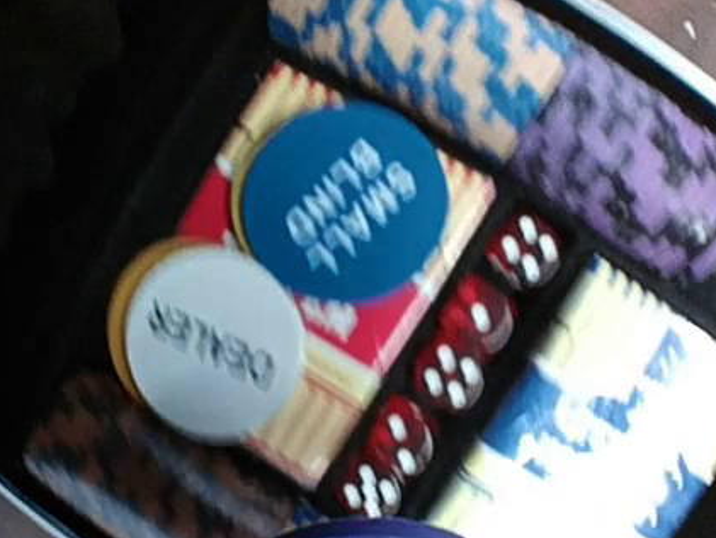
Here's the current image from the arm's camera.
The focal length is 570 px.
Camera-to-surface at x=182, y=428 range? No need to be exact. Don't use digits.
fourteen centimetres

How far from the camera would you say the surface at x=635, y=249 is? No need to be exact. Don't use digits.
thirteen centimetres

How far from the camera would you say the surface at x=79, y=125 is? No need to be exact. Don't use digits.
thirteen centimetres

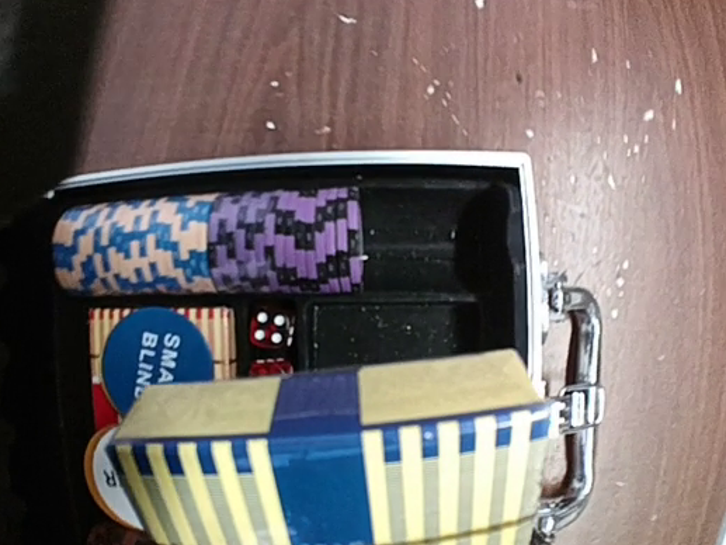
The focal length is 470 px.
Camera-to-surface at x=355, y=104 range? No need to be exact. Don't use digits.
twenty-one centimetres

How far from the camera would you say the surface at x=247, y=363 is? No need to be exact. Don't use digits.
eighteen centimetres

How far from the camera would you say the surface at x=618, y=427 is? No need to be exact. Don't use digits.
twenty centimetres

